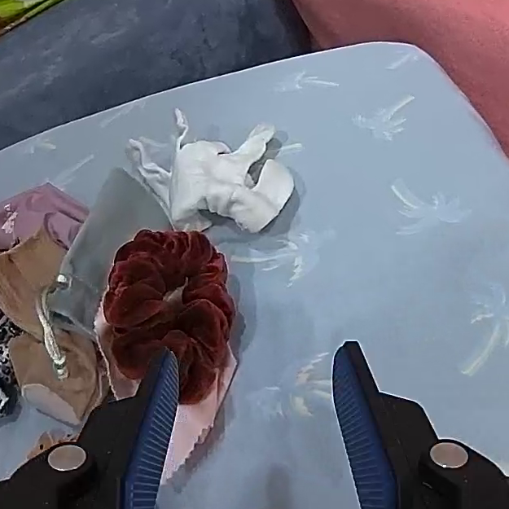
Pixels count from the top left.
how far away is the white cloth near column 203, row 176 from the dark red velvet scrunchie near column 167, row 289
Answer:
0.082 meters
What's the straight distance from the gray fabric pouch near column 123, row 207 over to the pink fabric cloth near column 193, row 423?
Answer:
0.119 meters
